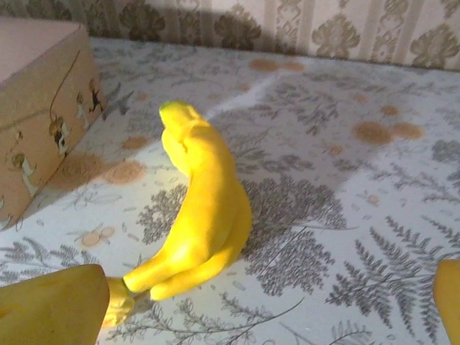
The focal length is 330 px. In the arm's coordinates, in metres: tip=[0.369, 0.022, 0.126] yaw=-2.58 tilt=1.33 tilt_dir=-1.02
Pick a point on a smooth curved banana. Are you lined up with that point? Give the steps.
Smooth curved banana: pixel (202, 210)
Where the gripper would land if lowered vertically: below the picture
Error right in the picture: about -0.032 m
Error up in the picture: about 0.069 m
Picture right, in the arm's axes = (cos(yaw), sin(yaw)) = (cos(-2.58), sin(-2.58)) = (-0.846, -0.533)
Picture up, in the arm's axes = (-sin(yaw), cos(yaw)) = (0.533, -0.846)
Move = error right * picture right + error up * picture up = -0.032 * (-0.846, -0.533) + 0.069 * (0.533, -0.846) = (0.064, -0.041) m
New position = tip + move = (0.369, 0.022) + (0.064, -0.041) = (0.433, -0.019) m
Distance to move = sqrt(0.064^2 + (-0.041)^2) = 0.076 m
Lined up (within 0.02 m)? 0.076 >= 0.02, so no
